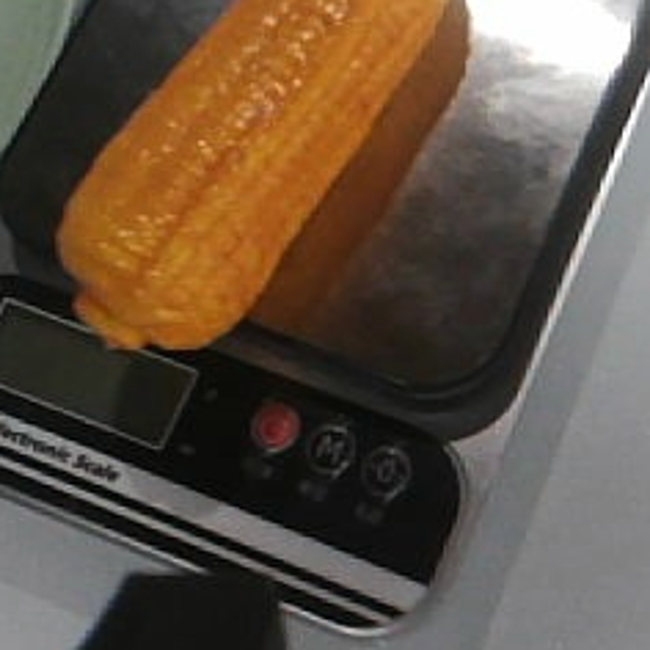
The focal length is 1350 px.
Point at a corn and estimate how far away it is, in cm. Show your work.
Position in the image: (183, 216)
Edge pixels: (192, 50), (350, 156)
Span in the image = sqrt((350 - 192)^2 + (156 - 50)^2) = 190 px
Real span: about 4.3 cm
Distance = focal length * real span / span in the image = 1350 * 4.3 / 190 = 30.6 cm
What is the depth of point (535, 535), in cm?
33.4
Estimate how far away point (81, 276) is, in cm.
29.1
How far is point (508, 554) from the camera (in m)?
0.33
